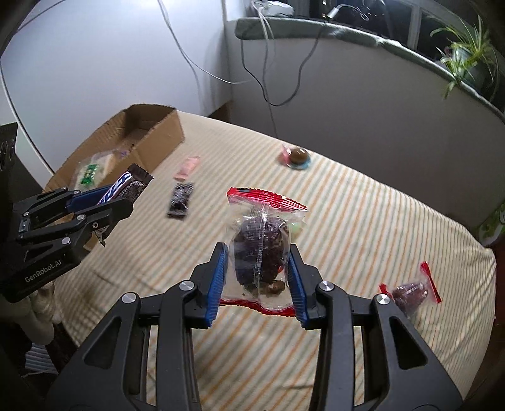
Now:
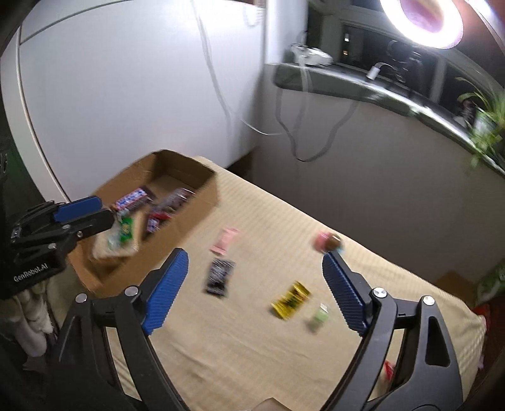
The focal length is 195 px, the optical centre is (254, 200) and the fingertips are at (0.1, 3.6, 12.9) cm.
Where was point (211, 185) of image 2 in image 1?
[174, 121]
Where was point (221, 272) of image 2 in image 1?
[181, 193]
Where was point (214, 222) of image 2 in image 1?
[178, 155]
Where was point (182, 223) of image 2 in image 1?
[145, 155]
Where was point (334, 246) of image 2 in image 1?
[300, 158]
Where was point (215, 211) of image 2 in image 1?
[180, 146]
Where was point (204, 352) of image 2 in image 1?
[164, 279]
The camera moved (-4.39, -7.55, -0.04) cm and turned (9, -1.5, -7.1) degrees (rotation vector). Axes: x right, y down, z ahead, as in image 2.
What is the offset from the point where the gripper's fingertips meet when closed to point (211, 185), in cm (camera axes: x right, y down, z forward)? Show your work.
Match in image 1: (174, 121)
Lens distortion: too large to triangulate
Estimated depth ≈ 28.3 cm
Right of the camera = (x - centre x) · depth / focal length = (211 - 254) · 28.3 / 195 = -6.2 cm
Down from the camera = (y - centre y) · depth / focal length = (185 - 200) · 28.3 / 195 = -2.2 cm
Offset = (right, down, depth) - fingertips = (-6.2, -2.2, 28.3) - (0.1, 3.6, 12.9) = (-6.3, -5.8, 15.4) cm
Between the fingers? no
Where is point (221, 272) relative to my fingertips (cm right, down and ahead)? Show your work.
Match in image 1: (181, 193)
Lens distortion: too large to triangulate
Estimated depth ≈ 23.6 cm
Right of the camera ≈ -4.2 cm
Down from the camera ≈ 9.4 cm
Offset = (right, down, depth) - fingertips = (-4.2, 9.4, 23.6) - (0.1, 3.6, 12.9) = (-4.3, 5.8, 10.7) cm
Between the fingers? no
